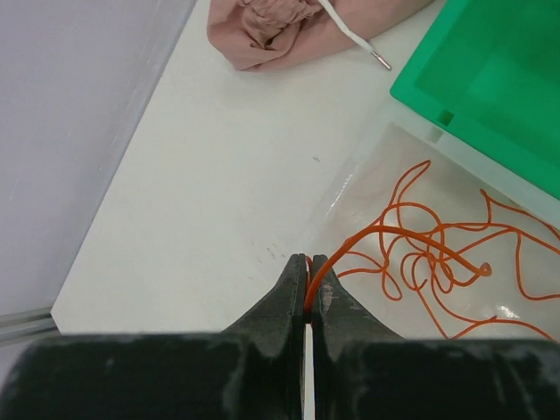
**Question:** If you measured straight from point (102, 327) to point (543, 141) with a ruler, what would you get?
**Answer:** Estimated: 50.5 centimetres.

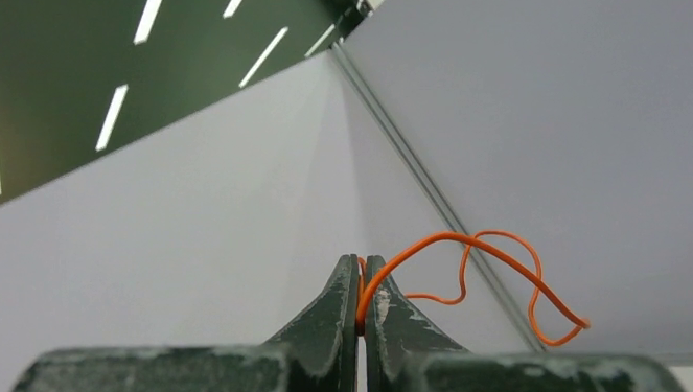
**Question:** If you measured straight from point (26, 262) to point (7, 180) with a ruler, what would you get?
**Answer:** Estimated: 166.3 centimetres.

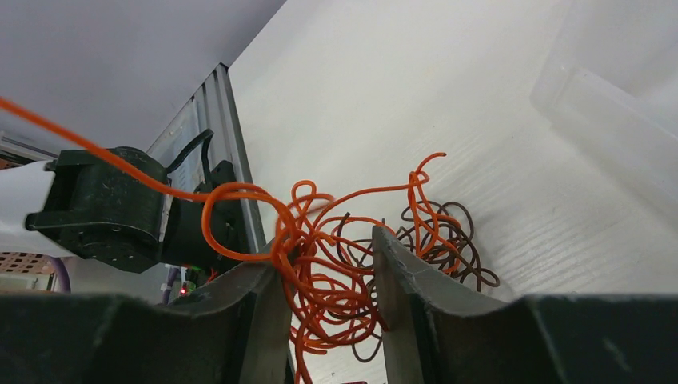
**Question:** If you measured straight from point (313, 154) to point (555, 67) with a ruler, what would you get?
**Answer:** Estimated: 20.5 centimetres.

